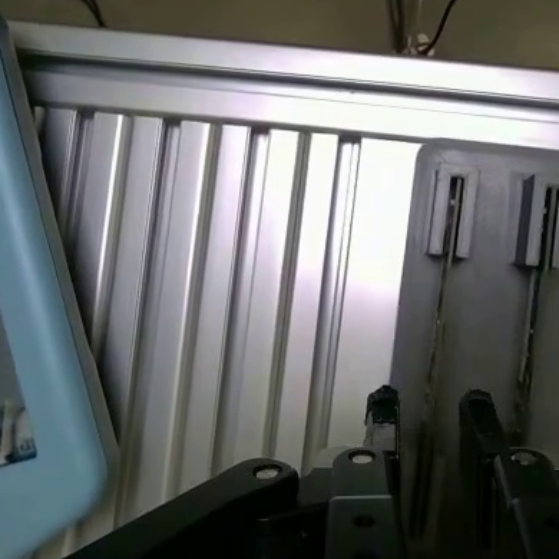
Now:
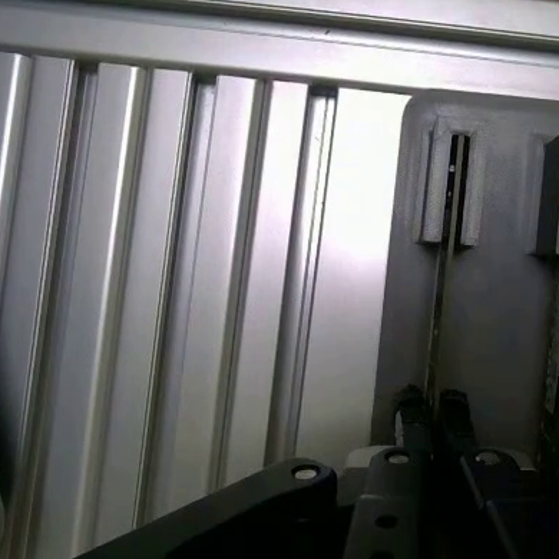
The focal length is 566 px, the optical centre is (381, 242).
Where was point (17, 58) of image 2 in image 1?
[120, 117]
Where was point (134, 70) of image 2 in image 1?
[207, 126]
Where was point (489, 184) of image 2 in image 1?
[478, 212]
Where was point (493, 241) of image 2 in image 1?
[483, 253]
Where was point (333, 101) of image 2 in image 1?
[357, 147]
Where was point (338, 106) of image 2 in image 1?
[362, 151]
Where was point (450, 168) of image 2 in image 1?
[450, 200]
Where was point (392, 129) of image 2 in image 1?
[406, 169]
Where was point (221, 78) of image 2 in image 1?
[272, 131]
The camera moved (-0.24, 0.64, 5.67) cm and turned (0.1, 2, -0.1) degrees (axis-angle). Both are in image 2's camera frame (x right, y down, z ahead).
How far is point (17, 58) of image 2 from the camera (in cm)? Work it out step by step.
Same point in image 1: (120, 117)
Lens distortion: small
Corrected for the turn = (120, 117) rotated by (-0.1, -2, 0.1) degrees = (96, 115)
Shift in x = 96 - 17 = 79 px
Pixels from centre = 96 - 381 = -285 px
Depth = (focal length * move right - pixels from centre * move ahead) / shift = (566 * (-0.24) - (-285) * 5.67) / 79 = (-135.84 - (-1615.95)) / 79 = 1480.11 / 79 = 18.7 cm
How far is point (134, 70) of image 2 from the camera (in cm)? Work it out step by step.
Same point in image 1: (207, 126)
Lens distortion: small
Corrected for the turn = (207, 126) rotated by (-0.1, -2, 0.1) degrees = (185, 125)
Shift in y = 125 - 70 = 55 px
Pixels from centre = 125 - 242 = -117 px
Depth = (focal length * move down - pixels from centre * move ahead) / shift = (566 * 0.64 - (-117) * 5.67) / 55 = (362.24 - (-663.39)) / 55 = 1025.63 / 55 = 18.6 cm
